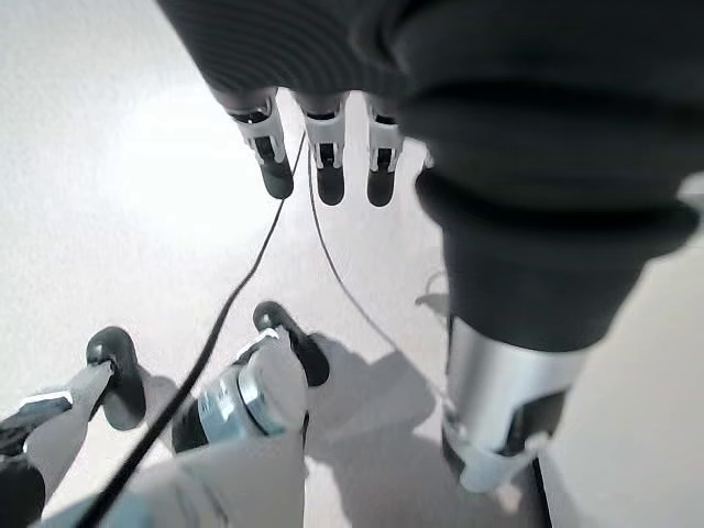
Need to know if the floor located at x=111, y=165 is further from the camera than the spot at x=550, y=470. no
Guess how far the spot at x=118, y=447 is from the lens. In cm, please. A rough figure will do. 69cm
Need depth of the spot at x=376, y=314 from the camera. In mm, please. 693mm
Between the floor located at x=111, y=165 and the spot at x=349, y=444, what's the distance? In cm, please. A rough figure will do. 71cm
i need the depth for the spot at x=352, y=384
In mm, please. 704mm
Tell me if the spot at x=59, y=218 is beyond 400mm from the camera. yes
